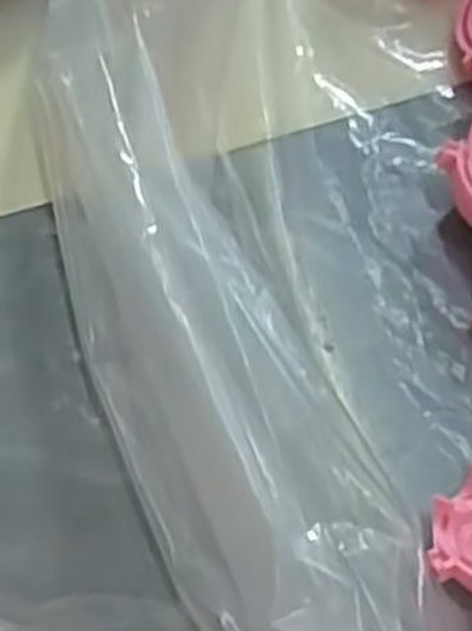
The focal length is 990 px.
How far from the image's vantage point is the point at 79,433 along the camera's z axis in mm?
213

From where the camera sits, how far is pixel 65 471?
21.1cm

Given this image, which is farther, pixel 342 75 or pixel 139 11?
pixel 342 75

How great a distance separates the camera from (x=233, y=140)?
23.4 centimetres

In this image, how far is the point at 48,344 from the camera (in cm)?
22.1

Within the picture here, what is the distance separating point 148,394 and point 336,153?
0.075 meters

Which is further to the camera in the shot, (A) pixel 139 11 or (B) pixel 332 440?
(A) pixel 139 11

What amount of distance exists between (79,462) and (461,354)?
8.7cm

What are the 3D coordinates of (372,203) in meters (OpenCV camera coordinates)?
(0.031, -0.025, 0.228)

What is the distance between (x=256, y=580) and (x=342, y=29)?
140mm

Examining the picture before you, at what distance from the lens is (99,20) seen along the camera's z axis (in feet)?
0.713

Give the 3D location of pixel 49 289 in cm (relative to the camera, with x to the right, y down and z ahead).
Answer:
(-4.2, -0.6, 22.6)

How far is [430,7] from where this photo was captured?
0.799 ft

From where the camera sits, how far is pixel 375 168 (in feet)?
0.756

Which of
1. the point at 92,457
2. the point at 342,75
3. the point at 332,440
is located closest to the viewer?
the point at 332,440

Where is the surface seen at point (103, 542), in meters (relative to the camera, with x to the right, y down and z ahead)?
(-0.028, 0.047, 0.205)

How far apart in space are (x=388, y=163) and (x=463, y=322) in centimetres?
4.2

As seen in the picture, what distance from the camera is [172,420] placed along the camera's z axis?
0.193 meters

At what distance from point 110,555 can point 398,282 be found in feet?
0.284

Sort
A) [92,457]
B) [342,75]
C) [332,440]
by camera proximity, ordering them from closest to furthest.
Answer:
[332,440] → [92,457] → [342,75]

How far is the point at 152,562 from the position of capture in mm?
203

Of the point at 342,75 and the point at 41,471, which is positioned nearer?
the point at 41,471
